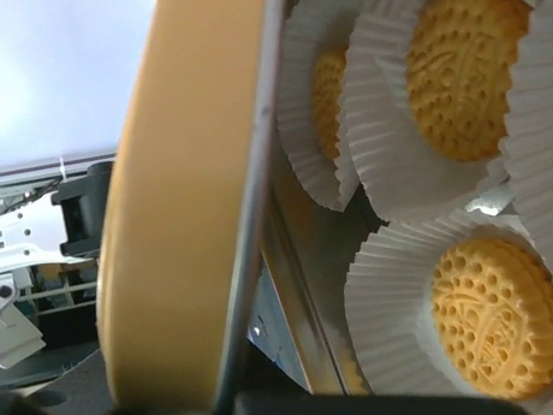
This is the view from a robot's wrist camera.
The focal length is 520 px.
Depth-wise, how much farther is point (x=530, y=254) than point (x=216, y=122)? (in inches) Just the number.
3.4
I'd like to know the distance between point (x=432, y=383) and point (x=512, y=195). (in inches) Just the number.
3.3
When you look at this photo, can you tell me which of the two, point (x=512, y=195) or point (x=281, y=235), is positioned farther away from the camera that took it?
point (x=281, y=235)
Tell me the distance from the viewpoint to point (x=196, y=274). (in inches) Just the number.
2.5
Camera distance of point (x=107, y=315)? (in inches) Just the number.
2.5
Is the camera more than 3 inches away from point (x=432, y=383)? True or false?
True.
